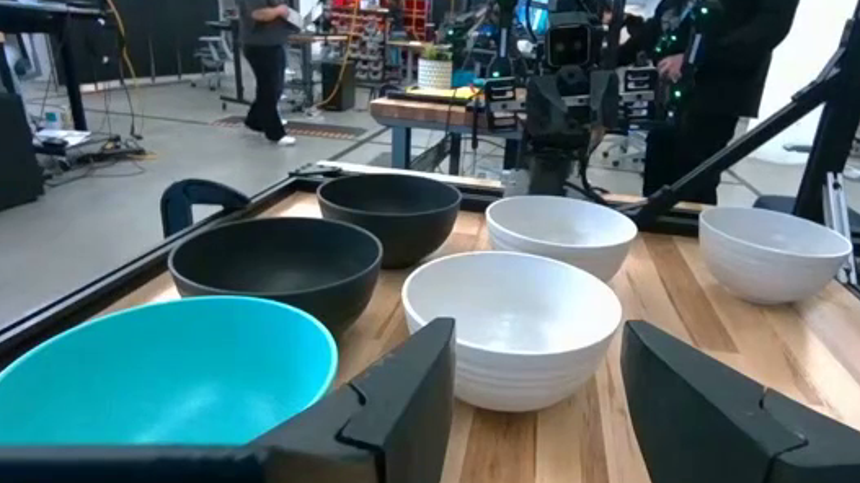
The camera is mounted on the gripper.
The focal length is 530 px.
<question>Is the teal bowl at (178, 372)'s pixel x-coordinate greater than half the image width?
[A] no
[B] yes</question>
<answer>[A] no</answer>
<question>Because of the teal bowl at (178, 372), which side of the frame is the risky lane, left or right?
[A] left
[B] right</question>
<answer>[A] left</answer>
